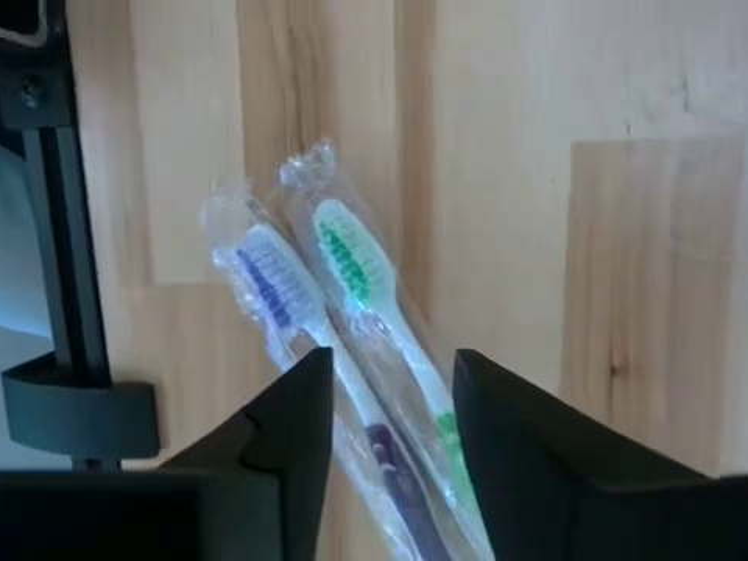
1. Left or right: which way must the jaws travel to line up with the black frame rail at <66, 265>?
left
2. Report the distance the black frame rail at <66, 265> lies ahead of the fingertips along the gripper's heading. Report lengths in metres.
0.060
